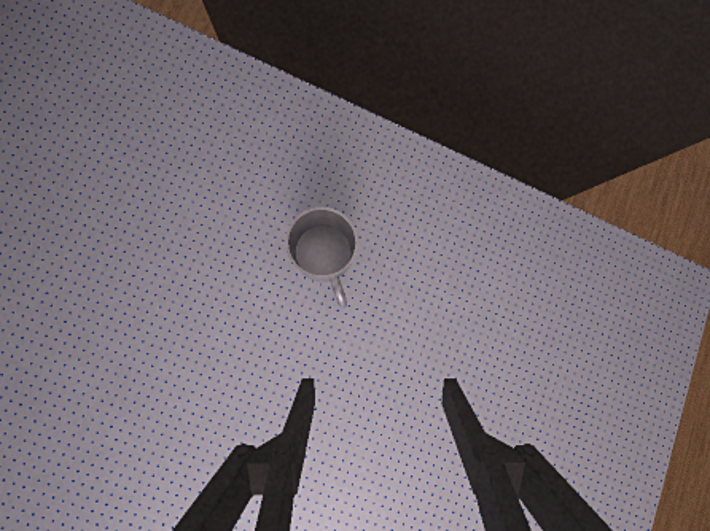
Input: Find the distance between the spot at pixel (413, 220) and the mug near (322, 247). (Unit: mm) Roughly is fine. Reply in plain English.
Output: Somewhere around 128 mm.
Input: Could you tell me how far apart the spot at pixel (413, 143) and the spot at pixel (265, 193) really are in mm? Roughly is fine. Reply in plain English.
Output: Looks like 213 mm.
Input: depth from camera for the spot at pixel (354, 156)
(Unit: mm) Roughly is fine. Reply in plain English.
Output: 422 mm.
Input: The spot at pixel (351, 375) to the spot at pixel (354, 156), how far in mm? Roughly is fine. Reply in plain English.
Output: I'd say 290 mm.
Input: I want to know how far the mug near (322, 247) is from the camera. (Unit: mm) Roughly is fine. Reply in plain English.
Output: 400 mm, roughly.
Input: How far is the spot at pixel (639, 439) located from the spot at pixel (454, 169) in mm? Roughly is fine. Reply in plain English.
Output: Approximately 454 mm.
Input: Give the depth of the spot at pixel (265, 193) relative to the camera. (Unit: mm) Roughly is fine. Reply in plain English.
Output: 406 mm or so.
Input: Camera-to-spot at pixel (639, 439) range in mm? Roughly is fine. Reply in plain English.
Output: I'd say 412 mm.
